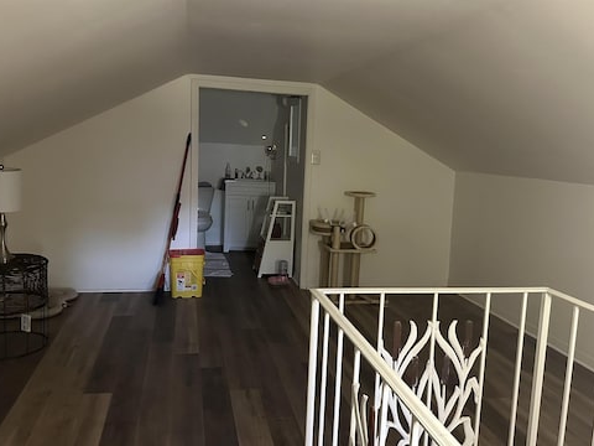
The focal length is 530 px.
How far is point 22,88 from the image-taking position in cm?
237

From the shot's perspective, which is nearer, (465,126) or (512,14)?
(512,14)

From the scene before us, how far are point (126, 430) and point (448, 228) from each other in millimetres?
3581

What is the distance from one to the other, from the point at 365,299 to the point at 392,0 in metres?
2.93

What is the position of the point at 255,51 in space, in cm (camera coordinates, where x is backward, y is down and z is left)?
(-340, -110, 27)

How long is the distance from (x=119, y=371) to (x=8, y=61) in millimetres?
1772

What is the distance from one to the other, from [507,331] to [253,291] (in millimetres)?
2126

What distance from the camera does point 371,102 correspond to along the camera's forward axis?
14.1 feet

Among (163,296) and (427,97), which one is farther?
(163,296)

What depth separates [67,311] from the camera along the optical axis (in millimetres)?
3971

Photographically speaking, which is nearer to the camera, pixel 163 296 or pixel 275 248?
pixel 163 296

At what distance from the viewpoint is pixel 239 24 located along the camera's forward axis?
2.75 metres

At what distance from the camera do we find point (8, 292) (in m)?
3.34

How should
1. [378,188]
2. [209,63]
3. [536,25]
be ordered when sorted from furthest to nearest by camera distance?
1. [378,188]
2. [209,63]
3. [536,25]

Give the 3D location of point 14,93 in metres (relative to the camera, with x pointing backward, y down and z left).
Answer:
(-2.37, -0.58, 1.26)

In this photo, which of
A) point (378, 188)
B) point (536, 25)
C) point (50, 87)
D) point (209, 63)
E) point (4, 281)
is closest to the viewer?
point (536, 25)

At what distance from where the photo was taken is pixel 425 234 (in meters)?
5.01

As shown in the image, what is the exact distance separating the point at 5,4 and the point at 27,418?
1.83 metres

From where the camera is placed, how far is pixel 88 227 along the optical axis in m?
4.40

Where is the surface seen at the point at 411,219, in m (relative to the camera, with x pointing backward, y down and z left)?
(-4.98, -0.03, -1.08)

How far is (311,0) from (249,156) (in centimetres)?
460

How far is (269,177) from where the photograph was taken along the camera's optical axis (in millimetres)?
6753

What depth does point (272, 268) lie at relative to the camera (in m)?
5.27
